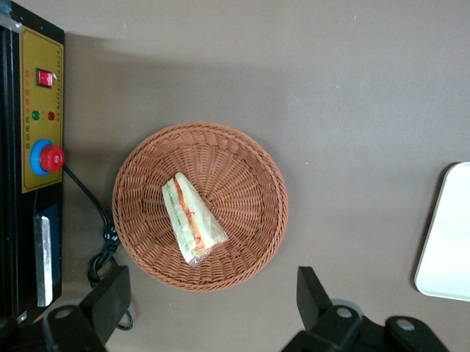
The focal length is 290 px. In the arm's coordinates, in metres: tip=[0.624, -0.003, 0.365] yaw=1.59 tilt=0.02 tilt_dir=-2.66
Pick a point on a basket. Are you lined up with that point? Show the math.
Basket: at (237, 179)
Going straight down, the gripper lands at: (231, 180)
Offset right in the picture: about 0.011 m
Offset up in the picture: about 0.003 m
Picture right, in the arm's axes = (cos(yaw), sin(yaw)) = (cos(1.59), sin(1.59)) = (-0.019, 1.000)
Picture up, in the arm's axes = (-sin(yaw), cos(yaw)) = (-1.000, -0.019)
Move = offset right * picture right + offset up * picture up = 0.011 * (-0.019, 1.000) + 0.003 * (-1.000, -0.019) = (-0.003, 0.011) m
New position = tip + move = (0.624, -0.003) + (-0.003, 0.011) = (0.621, 0.008) m
Distance to move = sqrt((-0.003)^2 + 0.011^2) = 0.011 m
Lined up (within 0.02 m)? 0.011 < 0.02, so yes
